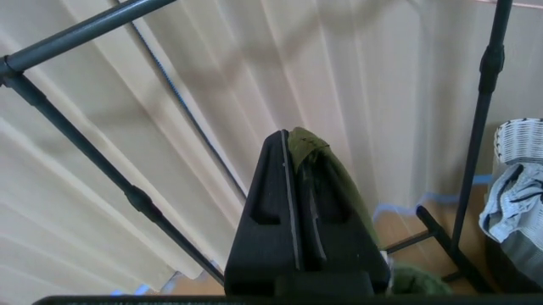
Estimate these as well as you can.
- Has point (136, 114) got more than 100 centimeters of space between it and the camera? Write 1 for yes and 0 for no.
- 0
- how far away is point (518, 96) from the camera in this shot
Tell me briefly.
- From the lens, point (518, 96) is about 86.4 centimeters away.
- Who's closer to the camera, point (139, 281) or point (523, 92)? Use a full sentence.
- In this photo, of point (139, 281) and point (523, 92), the one closer to the camera is point (523, 92).
